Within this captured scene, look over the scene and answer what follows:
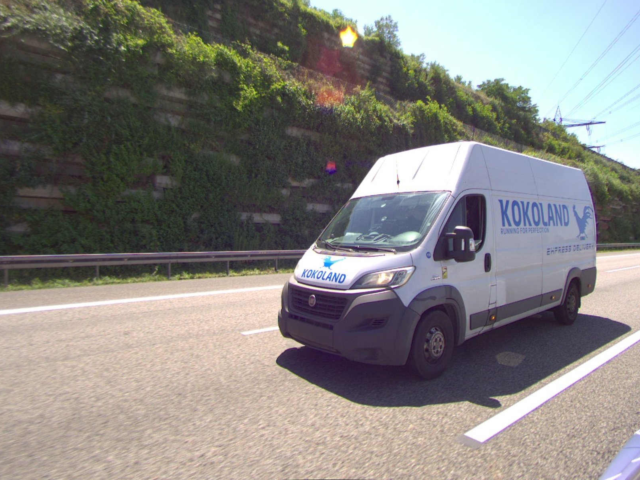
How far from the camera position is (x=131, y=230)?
1432 centimetres

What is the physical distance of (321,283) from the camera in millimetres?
5153

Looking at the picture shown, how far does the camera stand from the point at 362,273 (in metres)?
4.64

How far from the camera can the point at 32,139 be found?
1303 centimetres

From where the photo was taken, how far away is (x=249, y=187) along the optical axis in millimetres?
17710

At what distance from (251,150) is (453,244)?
1487 cm

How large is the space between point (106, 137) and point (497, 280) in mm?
14394

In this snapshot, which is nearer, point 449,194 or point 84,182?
point 449,194

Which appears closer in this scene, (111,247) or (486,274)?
(486,274)

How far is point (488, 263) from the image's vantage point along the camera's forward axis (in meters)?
4.71

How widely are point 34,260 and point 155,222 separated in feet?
16.4

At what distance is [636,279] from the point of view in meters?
13.3

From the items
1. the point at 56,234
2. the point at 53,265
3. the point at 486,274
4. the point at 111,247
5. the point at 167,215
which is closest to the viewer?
the point at 486,274

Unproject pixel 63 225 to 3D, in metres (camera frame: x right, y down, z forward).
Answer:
(-8.24, -0.45, 12.97)

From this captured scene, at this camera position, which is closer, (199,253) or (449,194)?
(449,194)

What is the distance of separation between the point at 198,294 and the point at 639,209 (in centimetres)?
7376

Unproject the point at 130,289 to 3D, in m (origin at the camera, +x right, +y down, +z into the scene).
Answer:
(-4.66, 1.16, 9.94)

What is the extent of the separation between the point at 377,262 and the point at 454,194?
132cm

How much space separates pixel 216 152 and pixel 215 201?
2.17 m

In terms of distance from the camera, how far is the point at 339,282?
490 cm

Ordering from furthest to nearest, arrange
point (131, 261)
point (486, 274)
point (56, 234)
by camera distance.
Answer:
point (56, 234) > point (131, 261) > point (486, 274)

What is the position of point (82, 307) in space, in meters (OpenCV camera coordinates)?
(-4.48, 1.23, 7.65)

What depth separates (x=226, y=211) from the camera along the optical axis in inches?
657
